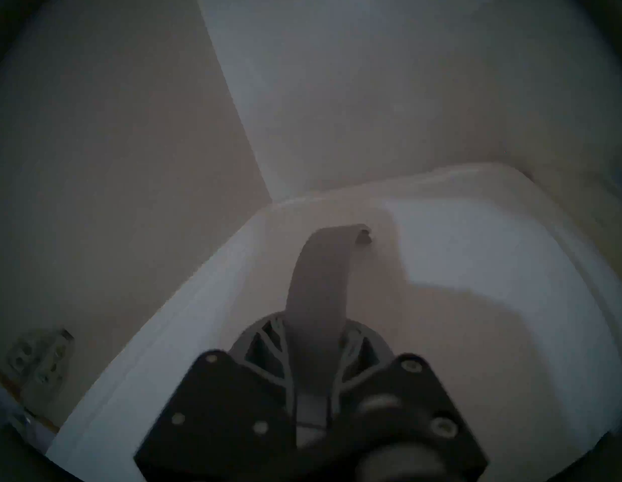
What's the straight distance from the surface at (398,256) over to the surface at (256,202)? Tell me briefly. About 0.333 meters apart.
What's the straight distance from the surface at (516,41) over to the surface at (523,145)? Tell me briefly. About 0.191 meters apart.
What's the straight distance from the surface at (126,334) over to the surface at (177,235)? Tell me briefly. About 0.131 meters apart.
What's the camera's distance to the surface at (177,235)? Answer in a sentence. It's 0.301 meters away.
